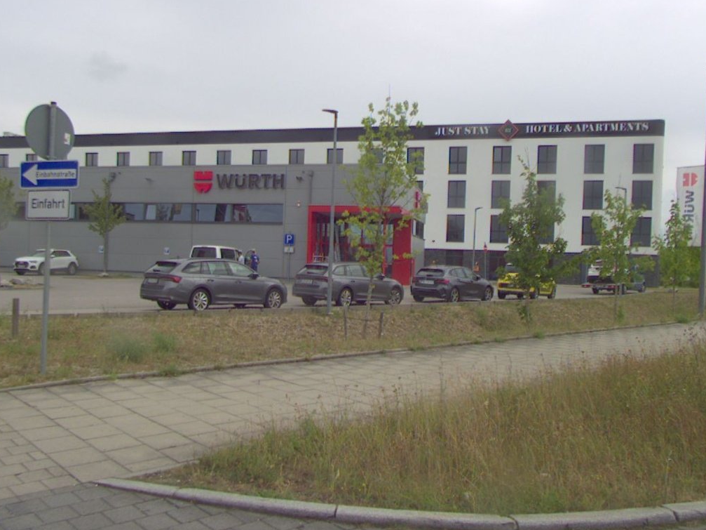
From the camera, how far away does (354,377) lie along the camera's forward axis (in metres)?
8.14

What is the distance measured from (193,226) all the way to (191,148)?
3463cm

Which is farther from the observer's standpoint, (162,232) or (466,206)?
(466,206)

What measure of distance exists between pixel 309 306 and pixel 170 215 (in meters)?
28.1

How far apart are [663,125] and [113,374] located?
215 ft

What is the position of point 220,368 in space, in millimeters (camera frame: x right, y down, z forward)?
(-1594, 1185, 8188)

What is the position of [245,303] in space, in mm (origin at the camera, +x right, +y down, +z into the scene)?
(-3433, 1185, 21783)

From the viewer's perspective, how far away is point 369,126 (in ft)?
53.1

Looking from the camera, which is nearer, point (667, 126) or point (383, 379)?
point (383, 379)

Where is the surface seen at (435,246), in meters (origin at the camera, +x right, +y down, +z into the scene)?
(7.79, -1.67, 68.44)

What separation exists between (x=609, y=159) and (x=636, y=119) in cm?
394

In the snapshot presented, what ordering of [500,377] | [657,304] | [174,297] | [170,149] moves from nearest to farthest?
[500,377]
[174,297]
[657,304]
[170,149]

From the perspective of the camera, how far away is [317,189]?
4036 centimetres

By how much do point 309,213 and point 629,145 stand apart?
3776 cm

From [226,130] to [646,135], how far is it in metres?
40.6

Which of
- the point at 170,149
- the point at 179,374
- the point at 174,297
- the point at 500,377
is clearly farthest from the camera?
the point at 170,149

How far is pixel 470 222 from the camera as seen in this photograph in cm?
6776

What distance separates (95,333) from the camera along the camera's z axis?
1132 cm

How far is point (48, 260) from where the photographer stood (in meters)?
40.3

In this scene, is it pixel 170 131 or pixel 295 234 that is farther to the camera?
pixel 170 131

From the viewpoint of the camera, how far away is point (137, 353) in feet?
28.7

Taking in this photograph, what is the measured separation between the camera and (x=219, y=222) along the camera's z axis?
41669 millimetres

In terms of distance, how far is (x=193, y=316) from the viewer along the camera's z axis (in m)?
17.2
